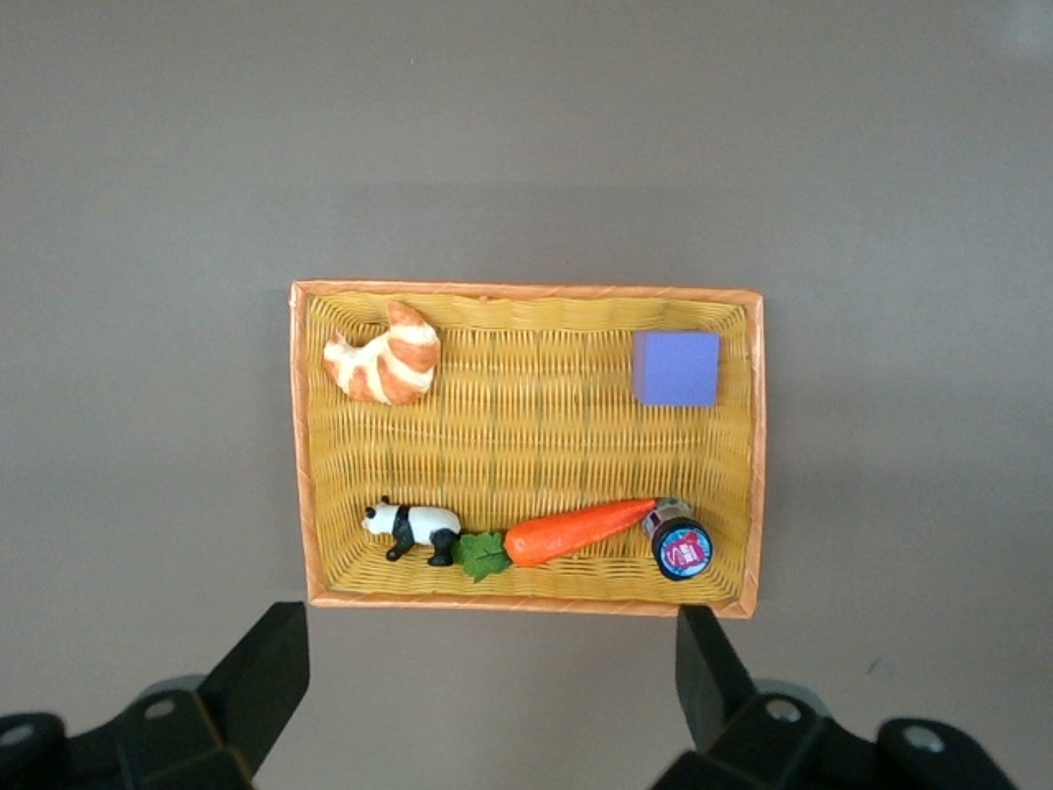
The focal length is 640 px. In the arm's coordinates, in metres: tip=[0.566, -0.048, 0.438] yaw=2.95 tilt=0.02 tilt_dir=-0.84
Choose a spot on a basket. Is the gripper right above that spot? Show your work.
Basket: at (528, 428)
Spot straight below the gripper: (527, 432)
Offset right in the picture ~ 0.001 m
Offset up in the picture ~ 0.003 m
Picture right, in the arm's axes = (cos(yaw), sin(yaw)) = (cos(2.95), sin(2.95)) = (-0.982, 0.190)
Picture up, in the arm's axes = (-sin(yaw), cos(yaw)) = (-0.190, -0.982)
Move = offset right * picture right + offset up * picture up = 0.001 * (-0.982, 0.190) + 0.003 * (-0.190, -0.982) = (-0.002, -0.003) m
New position = tip + move = (0.566, -0.048) + (-0.002, -0.003) = (0.564, -0.051) m
Length of the move = sqrt((-0.002)**2 + (-0.003)**2) = 0.004 m
Lined up (within 0.02 m)? 0.004 < 0.02, so yes
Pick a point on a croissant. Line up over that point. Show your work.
Croissant: at (392, 369)
Spot straight below the gripper: (527, 432)
Offset right in the picture ~ -0.113 m
Offset up in the picture ~ 0.063 m
Picture right, in the arm's axes = (cos(yaw), sin(yaw)) = (cos(2.95), sin(2.95)) = (-0.982, 0.190)
Picture up, in the arm's axes = (-sin(yaw), cos(yaw)) = (-0.190, -0.982)
Move = offset right * picture right + offset up * picture up = -0.113 * (-0.982, 0.190) + 0.063 * (-0.190, -0.982) = (0.099, -0.083) m
New position = tip + move = (0.566, -0.048) + (0.099, -0.083) = (0.665, -0.131) m
Length of the move = sqrt(0.099**2 + (-0.083)**2) = 0.129 m
Lined up to begin with (within 0.02 m)? 0.129 >= 0.02, so no
